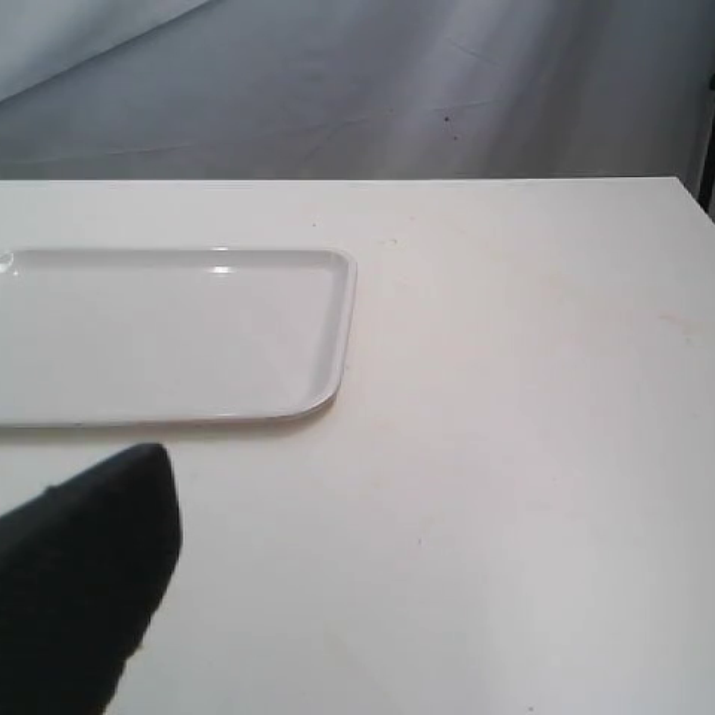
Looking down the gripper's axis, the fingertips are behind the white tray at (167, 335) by 348 mm.
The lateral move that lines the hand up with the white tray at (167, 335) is 192 mm to the left.
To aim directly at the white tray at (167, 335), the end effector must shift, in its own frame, down.
